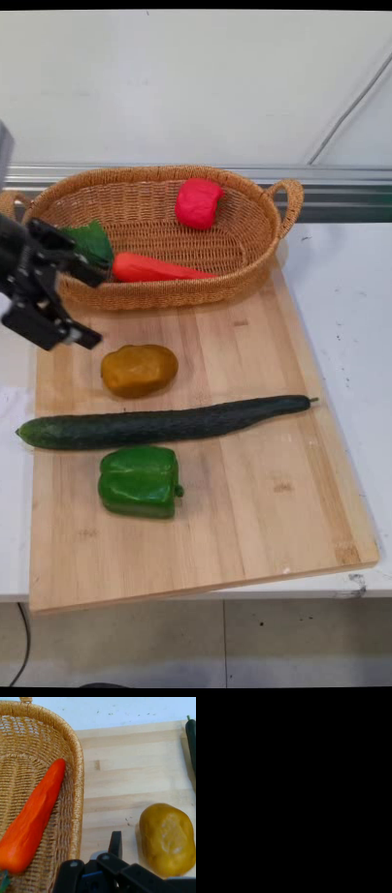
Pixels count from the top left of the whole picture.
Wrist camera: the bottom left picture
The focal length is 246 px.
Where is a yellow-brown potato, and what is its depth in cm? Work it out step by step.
Pixel: (168, 837)
Endpoints: (141, 843), (193, 836)
Apparent span = √((193 − 141)² + (843 − 836)²) = 52 px
Physical span ≈ 6.1 cm
Distance from the camera = focal length × physical span / apparent span = 246 × 6.1 / 52 = 28.9 cm
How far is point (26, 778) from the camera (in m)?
0.375
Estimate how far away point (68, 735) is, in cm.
32.1
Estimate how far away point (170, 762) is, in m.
0.388
